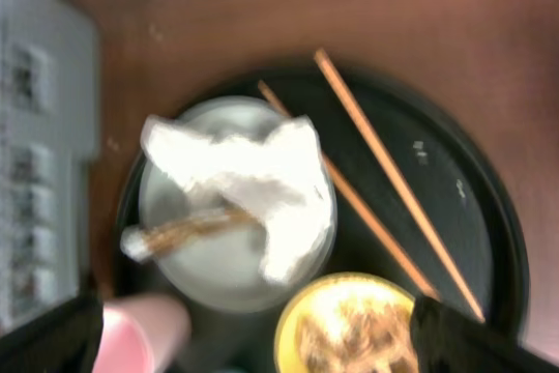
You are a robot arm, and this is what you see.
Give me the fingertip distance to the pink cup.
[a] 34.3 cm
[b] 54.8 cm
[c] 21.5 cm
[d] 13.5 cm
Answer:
c
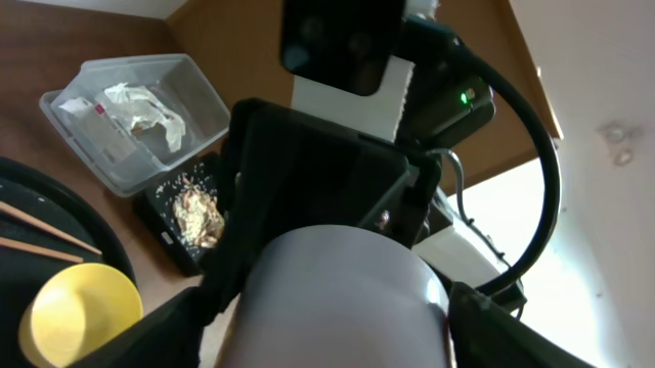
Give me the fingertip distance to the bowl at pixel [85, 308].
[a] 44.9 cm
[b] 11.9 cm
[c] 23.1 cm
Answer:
a
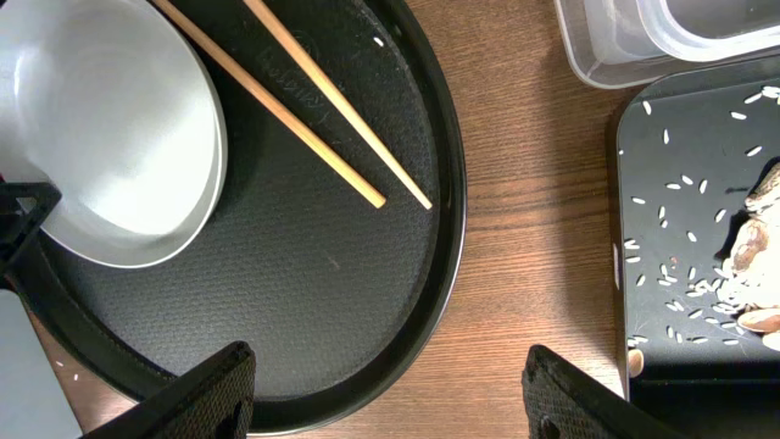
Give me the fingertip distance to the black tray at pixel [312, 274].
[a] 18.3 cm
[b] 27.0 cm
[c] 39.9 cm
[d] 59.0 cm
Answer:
a
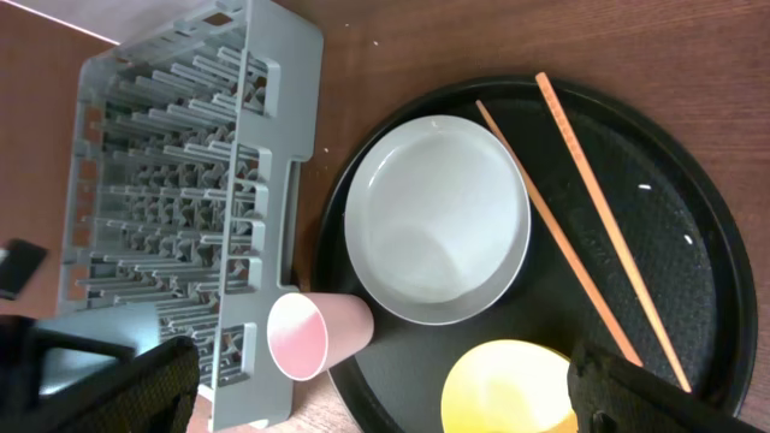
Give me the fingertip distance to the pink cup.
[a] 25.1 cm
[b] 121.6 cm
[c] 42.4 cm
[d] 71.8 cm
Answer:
a
